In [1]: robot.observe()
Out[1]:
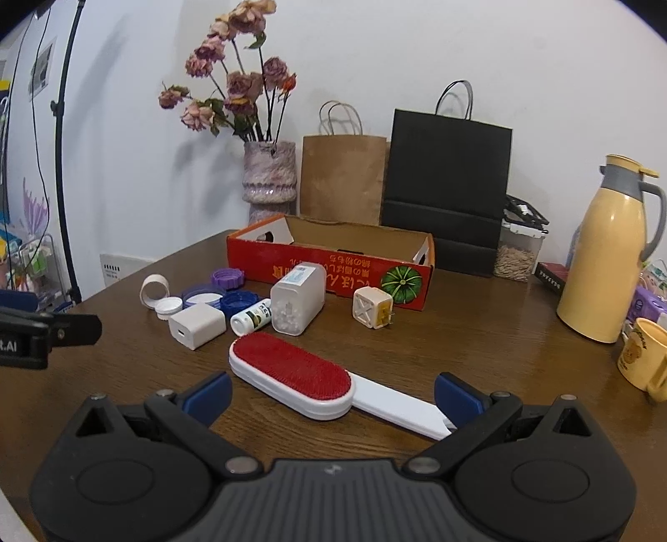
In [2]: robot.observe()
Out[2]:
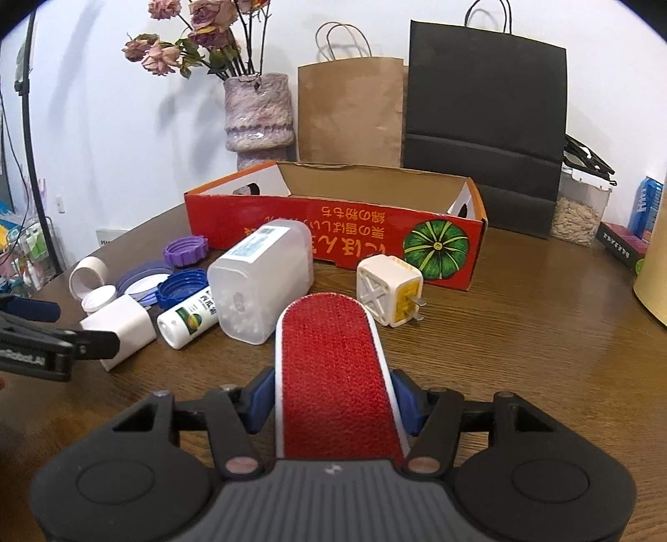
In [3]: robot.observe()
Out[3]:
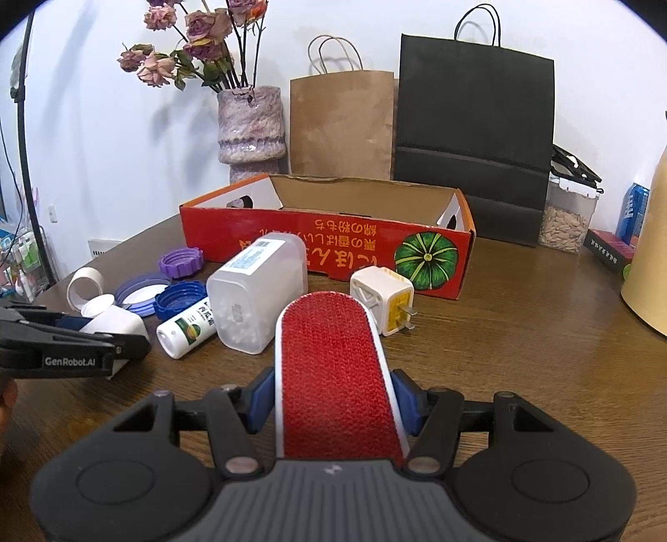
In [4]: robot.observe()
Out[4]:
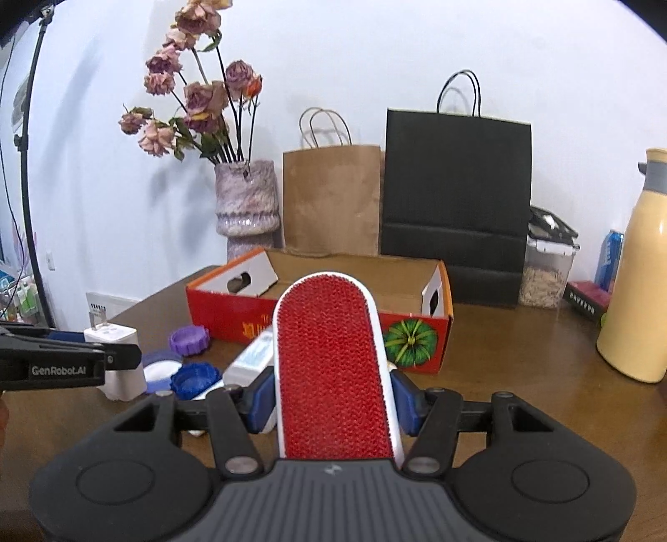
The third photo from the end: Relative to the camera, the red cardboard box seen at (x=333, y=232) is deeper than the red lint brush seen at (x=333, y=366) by 0.158 metres.
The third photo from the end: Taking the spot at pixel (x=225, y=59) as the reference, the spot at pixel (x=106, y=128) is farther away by 0.301 metres.
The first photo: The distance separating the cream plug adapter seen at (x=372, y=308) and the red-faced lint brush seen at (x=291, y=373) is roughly 0.154 metres.
